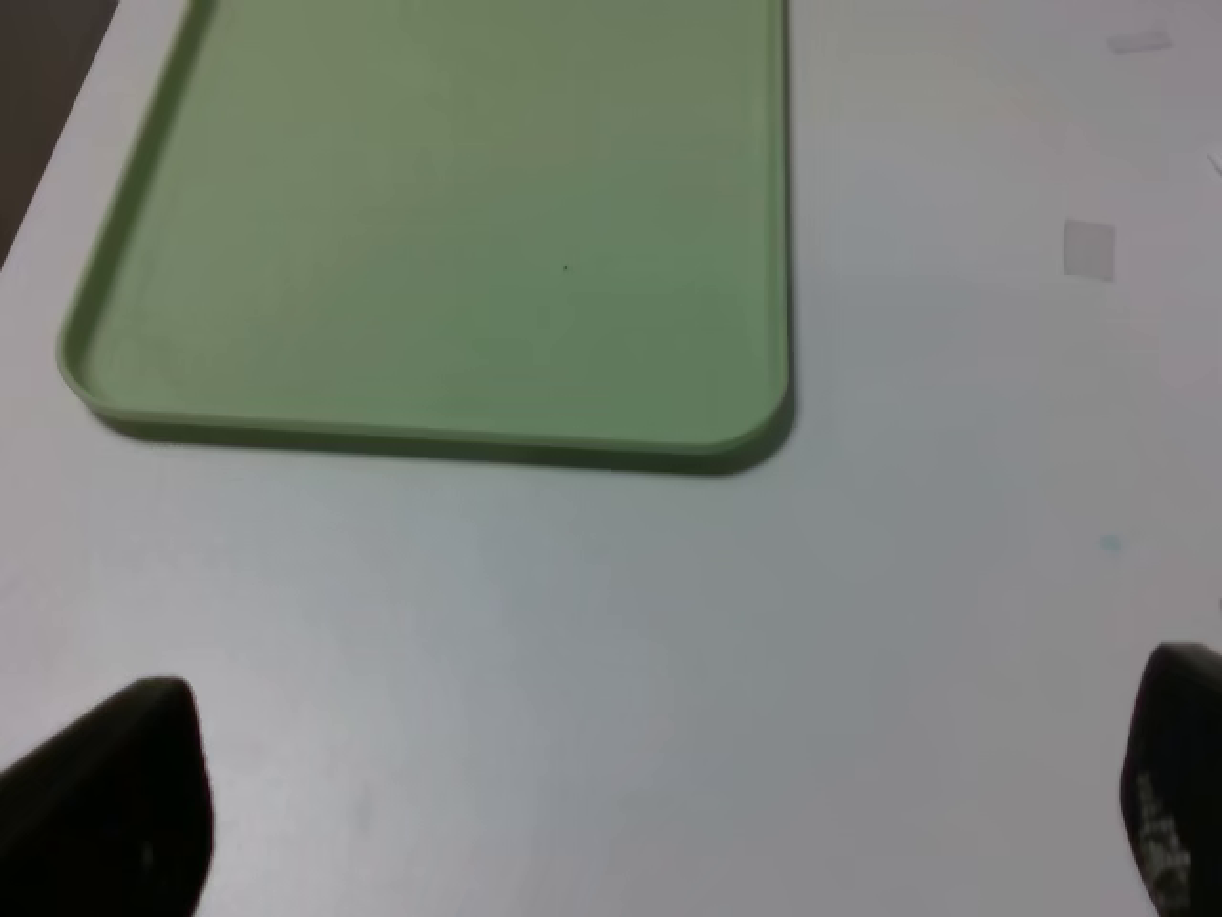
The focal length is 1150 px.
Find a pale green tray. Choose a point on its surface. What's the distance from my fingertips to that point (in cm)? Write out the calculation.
Where the fingertips would meet: at (652, 745), depth ≈ 12.4 cm
Pale green tray: at (451, 228), depth ≈ 44.3 cm
Forward = object depth − fingertip depth = 44.3 − 12.4 = 31.9 cm
Right of the fingertips ≈ -6.8 cm
Down from the fingertips ≈ -12.0 cm
Straight-line distance = √(forward² + right² + down²) = √(31.9² + (-6.8)² + (-12.0)²) = 34.8 cm
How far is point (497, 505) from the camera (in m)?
0.387
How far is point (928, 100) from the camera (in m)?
0.480
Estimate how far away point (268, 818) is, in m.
0.334
